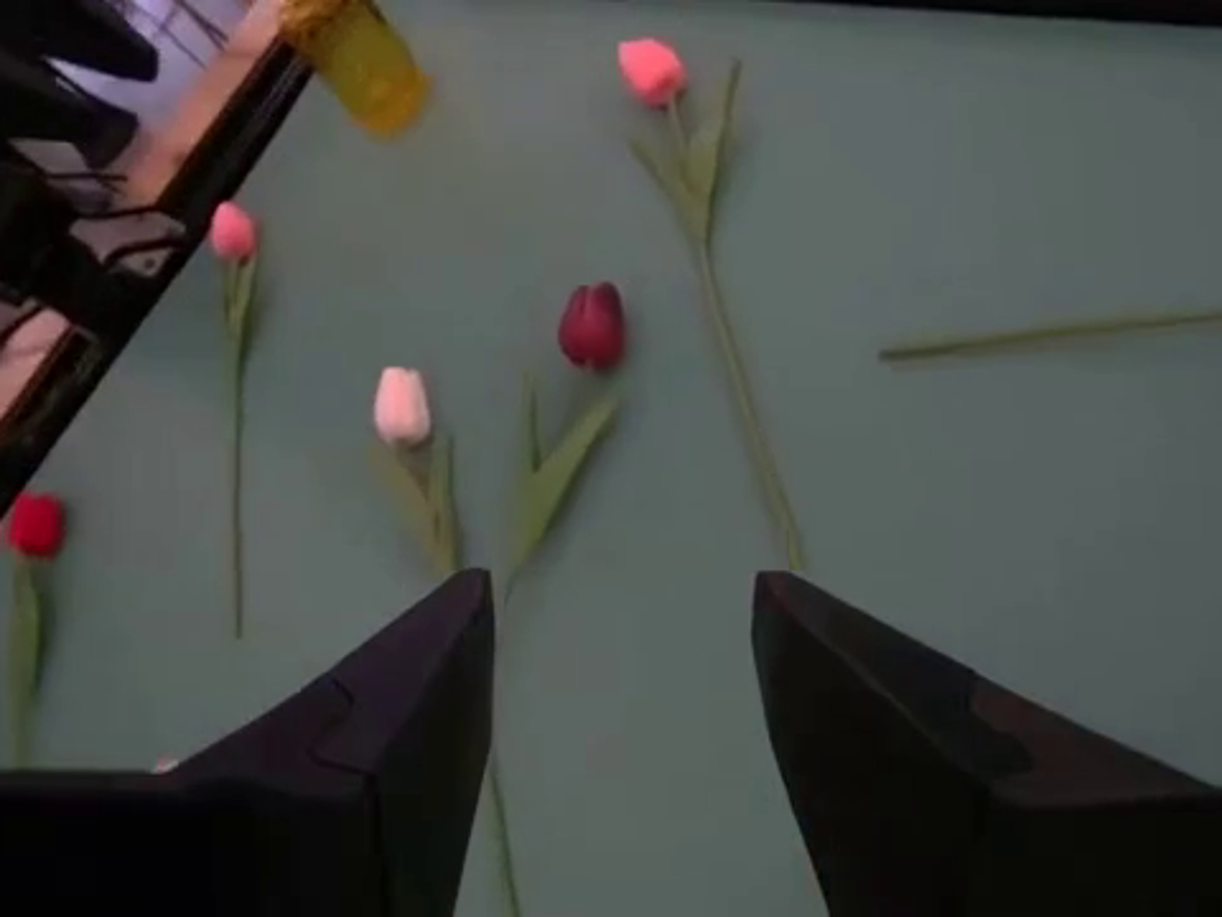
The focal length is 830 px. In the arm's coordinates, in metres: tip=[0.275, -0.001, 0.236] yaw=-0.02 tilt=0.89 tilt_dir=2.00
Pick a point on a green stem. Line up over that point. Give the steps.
Green stem: at (1108, 327)
Going straight down, the gripper lands at: (894, 751)
Offset right in the image ≈ 0.107 m
Offset up in the image ≈ 0.160 m
Image right, in the arm's axes = (cos(yaw), sin(yaw)) = (cos(-0.02), sin(-0.02)) = (1.000, -0.020)
Image up, in the arm's axes = (-sin(yaw), cos(yaw)) = (0.020, 1.000)
Move = offset right · image right + offset up · image up = 0.107 · (1.000, -0.020) + 0.160 · (0.020, 1.000) = (0.110, 0.158) m
New position = tip + move = (0.275, -0.001) + (0.110, 0.158) = (0.385, 0.157) m
Distance to move = √(0.110² + 0.158²) = 0.193 m
Lined up before moving (within 0.02 m)? 0.193 ≥ 0.02, so no
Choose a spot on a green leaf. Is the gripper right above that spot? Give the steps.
Green leaf: at (548, 485)
Going straight down, the gripper lands at: (894, 751)
Offset right in the image ≈ -0.142 m
Offset up in the image ≈ 0.129 m
Image right, in the arm's axes = (cos(yaw), sin(yaw)) = (cos(-0.02), sin(-0.02)) = (1.000, -0.020)
Image up, in the arm's axes = (-sin(yaw), cos(yaw)) = (0.020, 1.000)
Move = offset right · image right + offset up · image up = -0.142 · (1.000, -0.020) + 0.129 · (0.020, 1.000) = (-0.139, 0.132) m
New position = tip + move = (0.275, -0.001) + (-0.139, 0.132) = (0.136, 0.131) m
Distance to move = √((-0.139)² + 0.132²) = 0.192 m
Lined up (within 0.02 m)? 0.192 ≥ 0.02, so no
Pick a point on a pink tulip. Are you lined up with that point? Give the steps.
Pink tulip: at (650, 62)
Going straight down, the gripper lands at: (894, 751)
Offset right in the image ≈ -0.073 m
Offset up in the image ≈ 0.380 m
Image right, in the arm's axes = (cos(yaw), sin(yaw)) = (cos(-0.02), sin(-0.02)) = (1.000, -0.020)
Image up, in the arm's axes = (-sin(yaw), cos(yaw)) = (0.020, 1.000)
Move = offset right · image right + offset up · image up = -0.073 · (1.000, -0.020) + 0.380 · (0.020, 1.000) = (-0.065, 0.381) m
New position = tip + move = (0.275, -0.001) + (-0.065, 0.381) = (0.210, 0.380) m
Distance to move = √((-0.065)² + 0.381²) = 0.387 m
Lined up (within 0.02 m)? 0.387 ≥ 0.02, so no
